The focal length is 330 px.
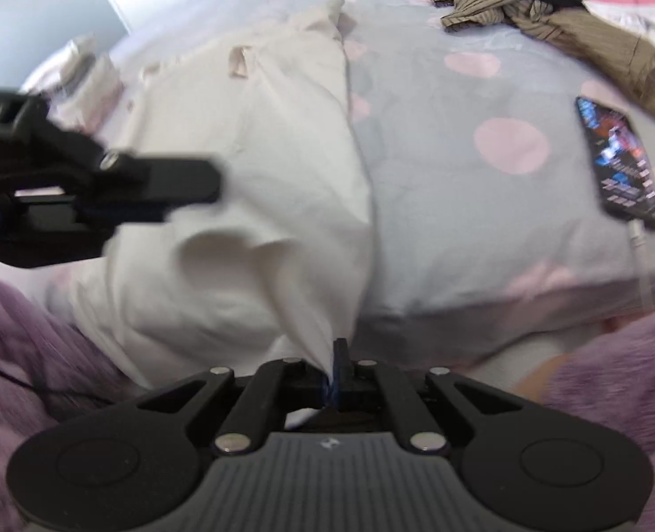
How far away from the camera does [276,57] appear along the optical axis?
362mm

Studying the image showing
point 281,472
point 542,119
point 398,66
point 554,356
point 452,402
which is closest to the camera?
point 281,472

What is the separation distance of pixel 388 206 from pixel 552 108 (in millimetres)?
233

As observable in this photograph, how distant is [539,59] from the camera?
1.043 feet

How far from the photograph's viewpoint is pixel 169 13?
0.98 metres

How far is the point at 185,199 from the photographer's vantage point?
0.09 m

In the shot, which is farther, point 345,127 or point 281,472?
point 345,127

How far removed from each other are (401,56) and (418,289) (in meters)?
0.32

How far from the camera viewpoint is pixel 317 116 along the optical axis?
31.8cm

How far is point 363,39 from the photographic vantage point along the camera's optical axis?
41.0cm

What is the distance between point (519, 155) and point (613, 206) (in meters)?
0.10

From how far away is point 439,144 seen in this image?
278 mm

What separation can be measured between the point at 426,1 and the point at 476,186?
49.2 centimetres

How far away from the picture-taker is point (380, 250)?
0.24 m

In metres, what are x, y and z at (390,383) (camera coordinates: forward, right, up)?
(0.088, 0.018, -0.033)

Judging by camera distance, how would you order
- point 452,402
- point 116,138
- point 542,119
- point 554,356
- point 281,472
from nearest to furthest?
point 281,472
point 452,402
point 554,356
point 542,119
point 116,138

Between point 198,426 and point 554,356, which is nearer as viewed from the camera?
point 198,426

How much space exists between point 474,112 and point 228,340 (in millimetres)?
315

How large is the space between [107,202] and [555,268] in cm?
26.9

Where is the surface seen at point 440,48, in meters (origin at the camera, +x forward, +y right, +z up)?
(0.360, 0.151, 0.293)

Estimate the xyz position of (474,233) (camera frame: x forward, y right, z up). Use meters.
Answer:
(0.232, 0.109, 0.024)

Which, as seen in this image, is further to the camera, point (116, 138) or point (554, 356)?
point (116, 138)

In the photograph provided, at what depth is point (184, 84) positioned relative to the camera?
46.3 cm
